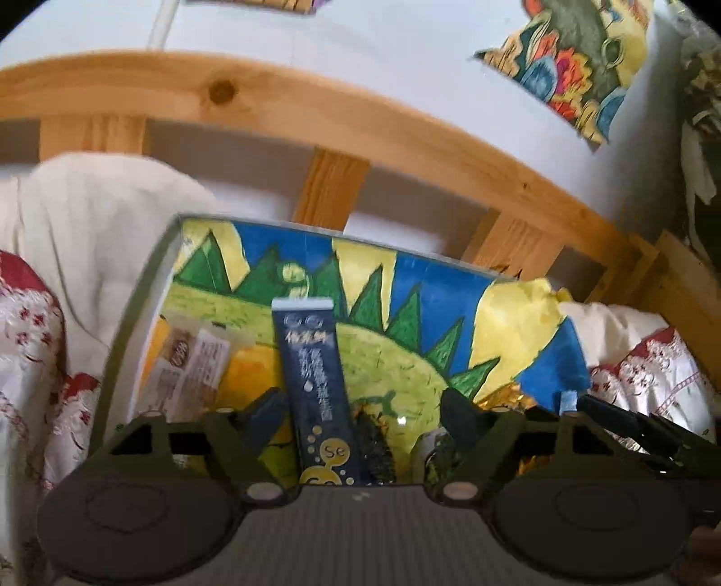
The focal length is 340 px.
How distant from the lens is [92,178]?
0.171m

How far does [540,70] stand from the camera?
0.267 metres

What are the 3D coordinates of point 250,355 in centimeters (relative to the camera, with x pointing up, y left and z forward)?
(-2.7, 7.3, 20.9)

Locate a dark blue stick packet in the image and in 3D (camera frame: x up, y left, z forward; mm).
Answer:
(315, 387), at (-44, 28, 195)

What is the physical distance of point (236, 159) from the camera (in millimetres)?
238

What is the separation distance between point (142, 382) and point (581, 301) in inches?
22.62

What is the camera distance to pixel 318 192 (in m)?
0.263

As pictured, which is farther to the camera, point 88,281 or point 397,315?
point 397,315

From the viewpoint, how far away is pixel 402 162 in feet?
0.840

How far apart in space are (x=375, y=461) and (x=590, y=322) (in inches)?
12.07

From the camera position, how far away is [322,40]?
22.8 centimetres

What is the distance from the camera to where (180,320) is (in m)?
0.178

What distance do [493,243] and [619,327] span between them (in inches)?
7.50

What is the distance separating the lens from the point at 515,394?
24.6 cm

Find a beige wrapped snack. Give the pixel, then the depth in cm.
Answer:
[189,365], 15.7 cm

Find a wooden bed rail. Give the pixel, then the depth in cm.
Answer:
(360, 121), 22.9 cm

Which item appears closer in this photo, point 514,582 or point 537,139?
point 514,582

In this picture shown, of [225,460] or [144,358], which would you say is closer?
[225,460]

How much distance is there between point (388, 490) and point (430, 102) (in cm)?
34.1

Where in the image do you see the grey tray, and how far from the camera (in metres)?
[135,324], 0.172 metres

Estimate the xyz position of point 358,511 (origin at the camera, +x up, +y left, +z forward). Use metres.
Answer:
(-0.036, 0.001, 0.054)
